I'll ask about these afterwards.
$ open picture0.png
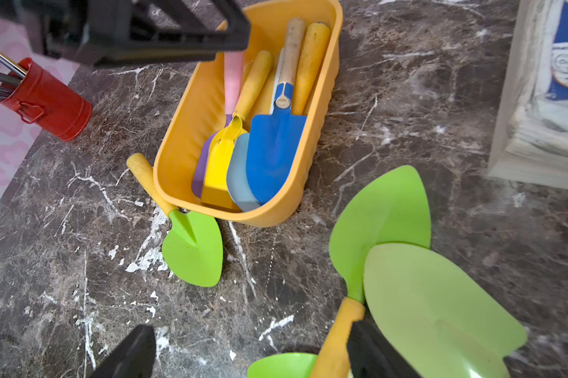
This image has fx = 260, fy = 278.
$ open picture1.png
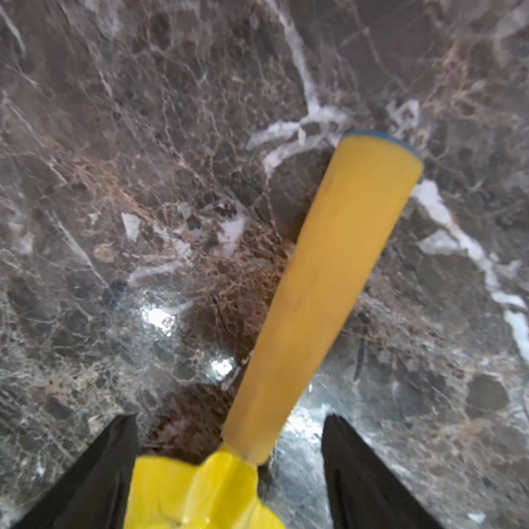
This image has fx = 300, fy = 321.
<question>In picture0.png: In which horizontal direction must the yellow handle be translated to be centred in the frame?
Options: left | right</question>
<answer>right</answer>
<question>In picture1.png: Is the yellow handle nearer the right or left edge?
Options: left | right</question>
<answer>right</answer>
